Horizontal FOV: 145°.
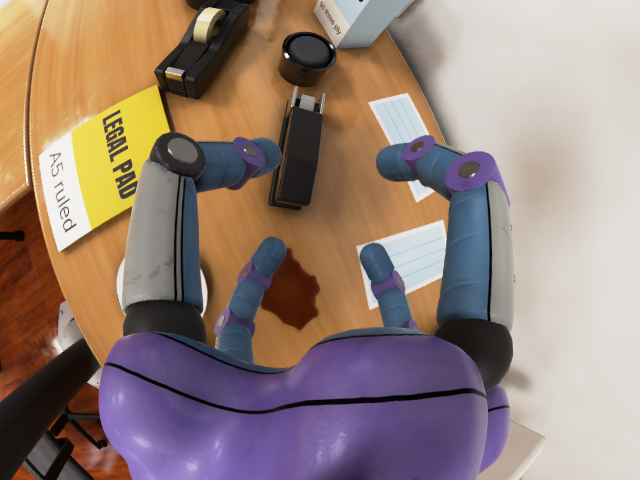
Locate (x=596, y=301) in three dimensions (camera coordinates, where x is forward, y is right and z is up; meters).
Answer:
(0.221, 0.443, -0.099)

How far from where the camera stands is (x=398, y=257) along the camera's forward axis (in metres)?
0.366

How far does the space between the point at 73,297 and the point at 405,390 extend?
391 millimetres

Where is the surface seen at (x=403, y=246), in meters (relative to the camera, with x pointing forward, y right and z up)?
(0.369, 0.126, -0.010)

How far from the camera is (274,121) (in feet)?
0.997

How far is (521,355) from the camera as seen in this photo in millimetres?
406

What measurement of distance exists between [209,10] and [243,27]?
2.98 inches

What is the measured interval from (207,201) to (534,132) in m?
0.461

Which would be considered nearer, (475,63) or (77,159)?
(77,159)

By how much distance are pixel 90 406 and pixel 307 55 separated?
1.716 metres

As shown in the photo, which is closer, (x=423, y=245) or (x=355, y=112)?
(x=355, y=112)

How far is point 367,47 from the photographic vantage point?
0.351 m

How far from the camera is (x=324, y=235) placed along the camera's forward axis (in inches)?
12.91

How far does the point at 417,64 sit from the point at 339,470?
0.539m

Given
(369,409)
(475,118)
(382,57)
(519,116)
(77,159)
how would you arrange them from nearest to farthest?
1. (369,409)
2. (77,159)
3. (519,116)
4. (475,118)
5. (382,57)

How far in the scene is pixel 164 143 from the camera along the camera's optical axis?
72mm

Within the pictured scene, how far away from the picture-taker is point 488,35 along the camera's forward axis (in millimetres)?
227

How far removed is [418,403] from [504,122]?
432mm

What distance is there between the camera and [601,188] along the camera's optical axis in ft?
0.593

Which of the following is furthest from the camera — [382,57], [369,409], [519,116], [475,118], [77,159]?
[382,57]

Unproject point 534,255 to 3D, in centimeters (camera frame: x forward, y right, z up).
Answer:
(32.9, 37.3, -2.7)

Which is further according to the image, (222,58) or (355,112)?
(355,112)

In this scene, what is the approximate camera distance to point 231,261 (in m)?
0.290
